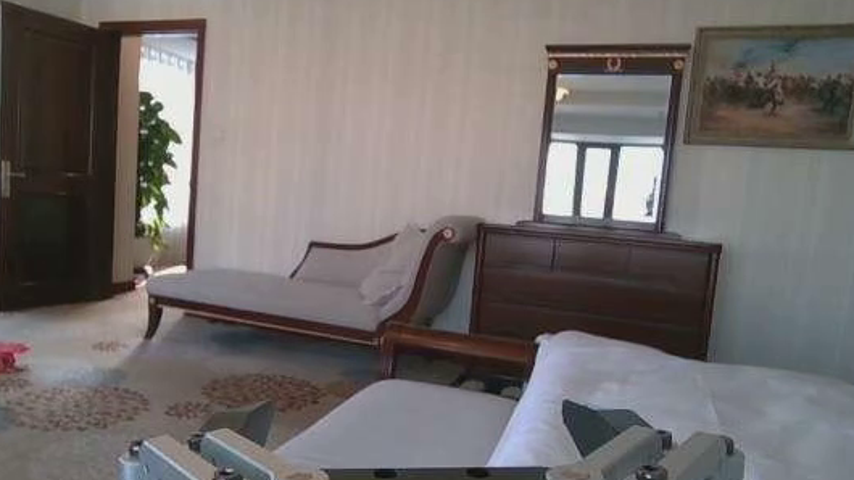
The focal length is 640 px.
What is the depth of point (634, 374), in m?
1.377
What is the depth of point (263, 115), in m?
4.231
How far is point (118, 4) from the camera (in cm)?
456.0
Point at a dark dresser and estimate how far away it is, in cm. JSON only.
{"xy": [634, 287], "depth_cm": 308.7}
